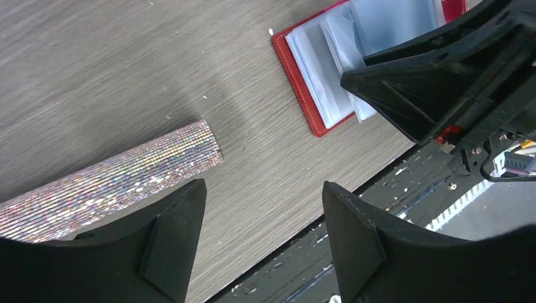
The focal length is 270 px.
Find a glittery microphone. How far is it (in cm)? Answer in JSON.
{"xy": [62, 206], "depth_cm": 18.0}
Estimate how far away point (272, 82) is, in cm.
24.8
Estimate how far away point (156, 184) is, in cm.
19.9
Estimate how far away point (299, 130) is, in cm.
26.9
